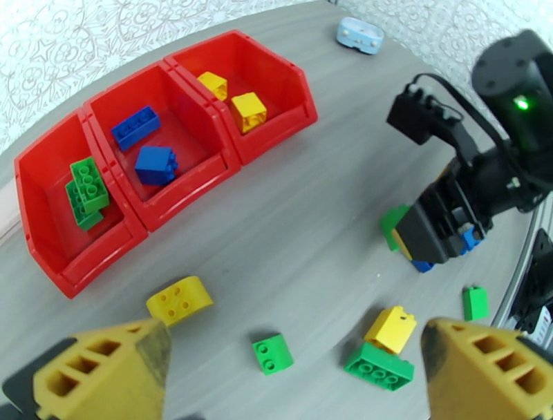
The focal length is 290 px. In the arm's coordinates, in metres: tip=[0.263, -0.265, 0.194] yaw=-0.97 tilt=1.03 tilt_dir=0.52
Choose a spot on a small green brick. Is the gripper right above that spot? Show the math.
Small green brick: at (272, 353)
Spot straight below the gripper: (266, 351)
Gap right in the picture ≈ 0.005 m
Gap up in the picture ≈ -0.002 m
Picture right, in the arm's axes = (cos(yaw), sin(yaw)) = (cos(-0.97), sin(-0.97)) = (0.565, -0.825)
Picture up, in the arm's axes = (-sin(yaw), cos(yaw)) = (0.825, 0.565)
Move = gap right × picture right + gap up × picture up = 0.005 × (0.565, -0.825) + (-0.002) × (0.825, 0.565) = (0.001, -0.005) m
Goal = tip + move = (0.263, -0.265) + (0.001, -0.005) = (0.264, -0.270) m
Length of the move = √(0.001² + (-0.005)²) = 0.005 m
Lined up (within 0.02 m)? 0.005 < 0.02, so yes
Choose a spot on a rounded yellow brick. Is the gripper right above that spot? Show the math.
Rounded yellow brick: at (180, 298)
Spot straight below the gripper: (266, 351)
Gap right in the picture ≈ -0.081 m
Gap up in the picture ≈ 0.042 m
Picture right, in the arm's axes = (cos(yaw), sin(yaw)) = (cos(-0.97), sin(-0.97)) = (0.565, -0.825)
Picture up, in the arm's axes = (-sin(yaw), cos(yaw)) = (0.825, 0.565)
Move = gap right × picture right + gap up × picture up = -0.081 × (0.565, -0.825) + 0.042 × (0.825, 0.565) = (-0.011, 0.091) m
Goal = tip + move = (0.263, -0.265) + (-0.011, 0.091) = (0.252, -0.174) m
Length of the move = √((-0.011)² + 0.091²) = 0.092 m
Lined up (within 0.02 m)? 0.092 ≥ 0.02, so no
